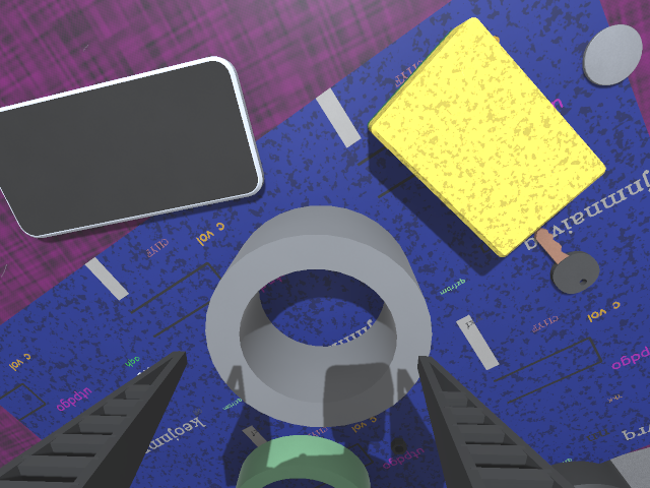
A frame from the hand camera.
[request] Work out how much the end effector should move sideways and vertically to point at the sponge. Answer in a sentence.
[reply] 0.075 meters to the right and 0.061 meters up should do it.
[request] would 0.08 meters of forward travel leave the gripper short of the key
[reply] Yep.
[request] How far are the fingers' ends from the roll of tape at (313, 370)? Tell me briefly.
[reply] My estimate: 0.105 meters.
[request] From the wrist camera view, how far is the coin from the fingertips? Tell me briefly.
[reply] About 0.196 meters straight-line.
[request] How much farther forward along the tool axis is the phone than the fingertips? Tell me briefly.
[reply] Around 0.095 meters forward.
